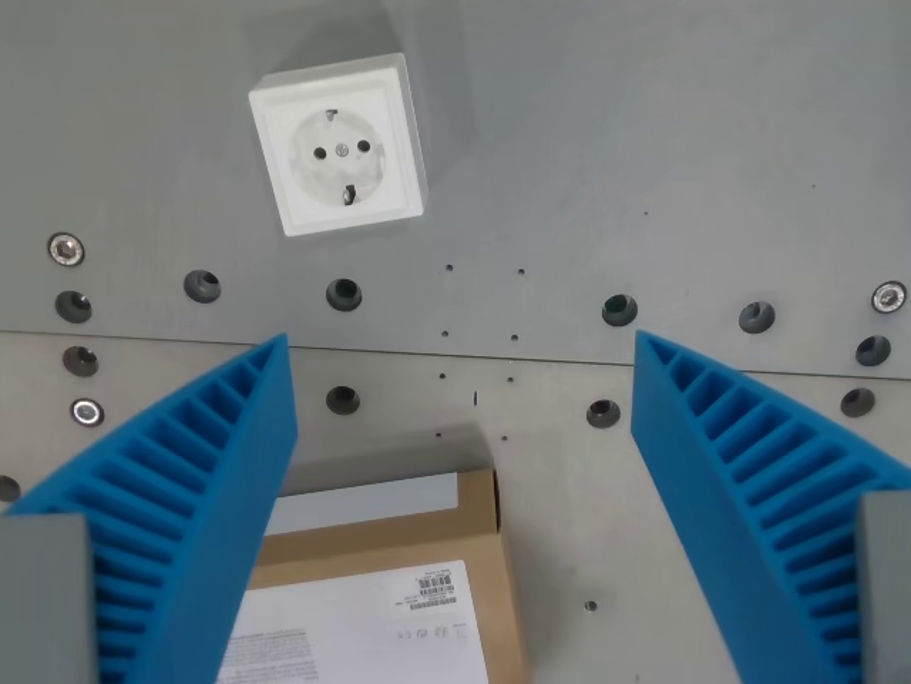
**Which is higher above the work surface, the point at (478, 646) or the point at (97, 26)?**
the point at (478, 646)

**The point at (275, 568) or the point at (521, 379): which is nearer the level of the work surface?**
the point at (521, 379)

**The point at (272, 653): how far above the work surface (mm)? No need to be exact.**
63 millimeters

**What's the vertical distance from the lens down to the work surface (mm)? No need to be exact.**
402 millimeters

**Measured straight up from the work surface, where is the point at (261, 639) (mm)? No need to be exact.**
63 millimeters

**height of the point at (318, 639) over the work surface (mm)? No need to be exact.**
63 millimeters

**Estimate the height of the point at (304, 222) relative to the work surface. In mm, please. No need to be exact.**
48 millimeters

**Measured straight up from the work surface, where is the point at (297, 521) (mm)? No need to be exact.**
29 millimeters

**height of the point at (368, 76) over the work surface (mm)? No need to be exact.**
45 millimeters

